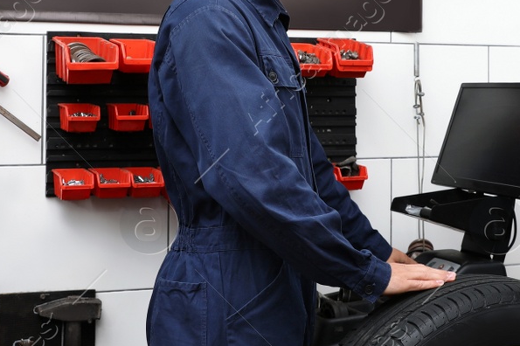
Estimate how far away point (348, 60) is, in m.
2.961
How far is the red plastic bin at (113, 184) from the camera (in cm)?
273.4
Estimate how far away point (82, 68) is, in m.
2.645
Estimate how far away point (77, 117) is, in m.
2.701
